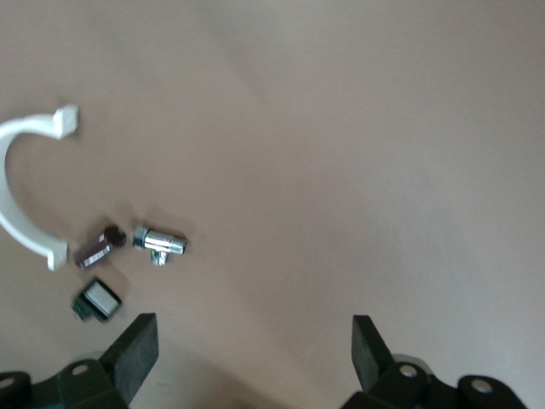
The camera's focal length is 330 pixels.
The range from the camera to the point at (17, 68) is 0.329 metres.
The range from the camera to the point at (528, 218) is 0.334 metres.
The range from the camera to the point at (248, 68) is 0.305 metres.
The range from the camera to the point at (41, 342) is 0.491 metres.
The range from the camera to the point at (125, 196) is 0.375 metres.
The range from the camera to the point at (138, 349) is 0.129 metres.
